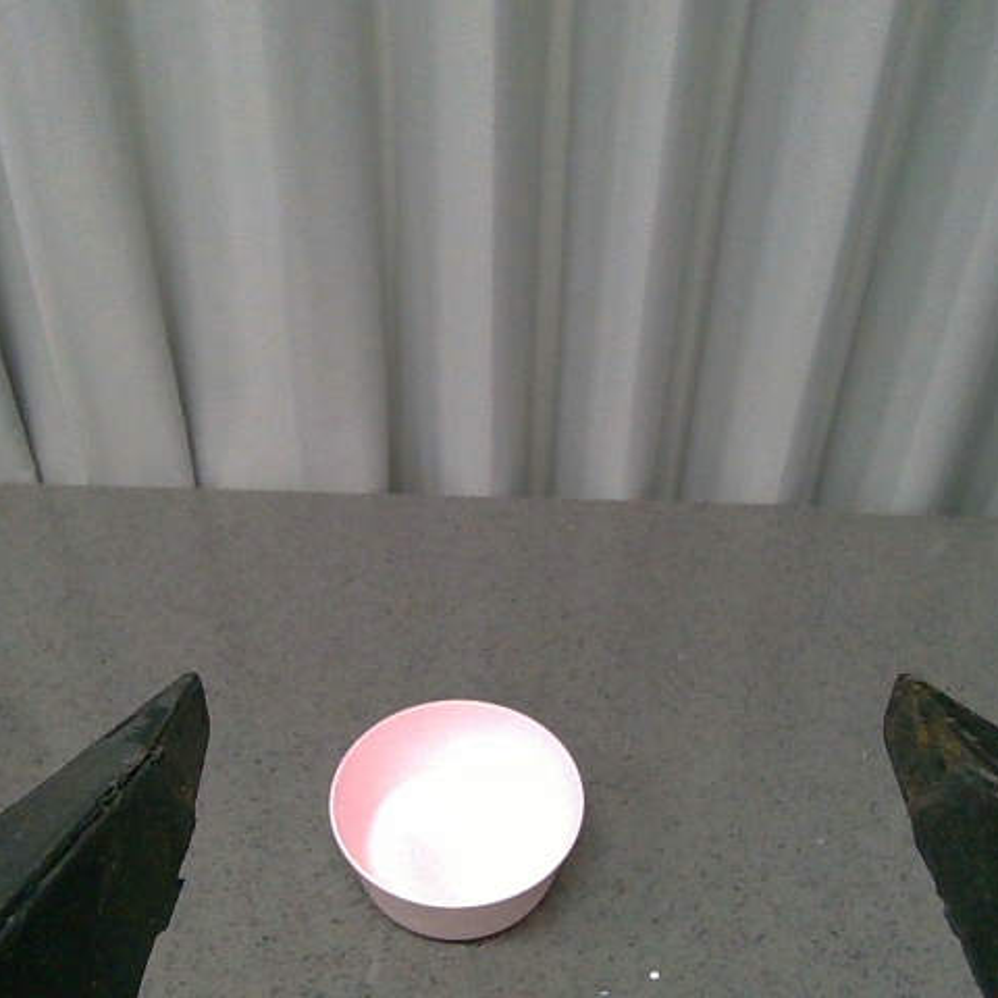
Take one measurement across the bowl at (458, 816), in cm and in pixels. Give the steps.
Real span ≈ 12.3 cm
Opposite edges: (396, 713), (529, 914)
Span in the image = √((529 - 396)² + (914 - 713)²) = 241 px
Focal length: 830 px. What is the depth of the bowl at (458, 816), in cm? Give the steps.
Depth = focal length × real span / span in the image = 830 × 12.3 / 241 = 42.4 cm
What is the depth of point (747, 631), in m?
0.583
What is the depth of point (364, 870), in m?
0.399
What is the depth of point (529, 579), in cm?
63.5
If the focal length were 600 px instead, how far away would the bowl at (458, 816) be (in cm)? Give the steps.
Depth = focal length × real span / span in the image = 600 × 12.3 / 241 = 30.6 cm
